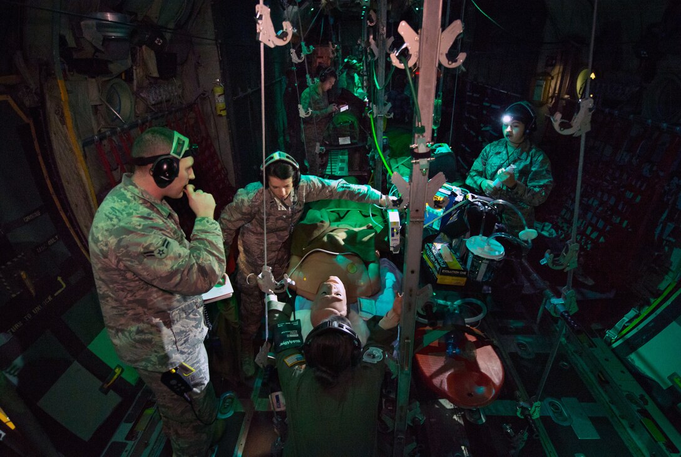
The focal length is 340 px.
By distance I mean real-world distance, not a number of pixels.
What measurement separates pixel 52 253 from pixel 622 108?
21.9 ft

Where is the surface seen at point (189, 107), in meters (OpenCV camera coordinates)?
(-2.10, -1.68, 4.70)

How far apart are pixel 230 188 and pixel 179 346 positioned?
12.6 feet

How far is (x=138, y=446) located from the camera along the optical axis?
274cm

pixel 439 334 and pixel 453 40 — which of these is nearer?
pixel 453 40

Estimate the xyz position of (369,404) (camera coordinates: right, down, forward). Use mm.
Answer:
(167, 1007, 1937)

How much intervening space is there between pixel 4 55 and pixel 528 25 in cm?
771

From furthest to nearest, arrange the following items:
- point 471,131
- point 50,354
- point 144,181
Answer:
point 471,131
point 50,354
point 144,181

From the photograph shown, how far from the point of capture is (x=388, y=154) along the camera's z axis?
603 centimetres

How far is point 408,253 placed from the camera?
1.70 metres

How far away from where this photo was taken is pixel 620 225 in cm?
443

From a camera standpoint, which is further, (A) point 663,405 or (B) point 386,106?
(B) point 386,106

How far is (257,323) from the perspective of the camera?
359cm

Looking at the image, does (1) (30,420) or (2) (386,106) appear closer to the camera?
(1) (30,420)

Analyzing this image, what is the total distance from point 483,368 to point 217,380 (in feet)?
8.29

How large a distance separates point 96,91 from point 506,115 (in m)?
4.34

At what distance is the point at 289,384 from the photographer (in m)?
2.05

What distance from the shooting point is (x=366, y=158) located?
5949 millimetres

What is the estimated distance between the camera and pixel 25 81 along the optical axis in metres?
2.26

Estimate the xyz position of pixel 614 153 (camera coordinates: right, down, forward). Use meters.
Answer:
(3.81, -1.05, 4.68)

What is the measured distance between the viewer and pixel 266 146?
25.0 feet

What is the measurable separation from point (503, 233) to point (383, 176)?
9.93ft

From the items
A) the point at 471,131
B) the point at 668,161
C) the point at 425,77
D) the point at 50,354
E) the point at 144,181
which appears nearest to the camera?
the point at 425,77
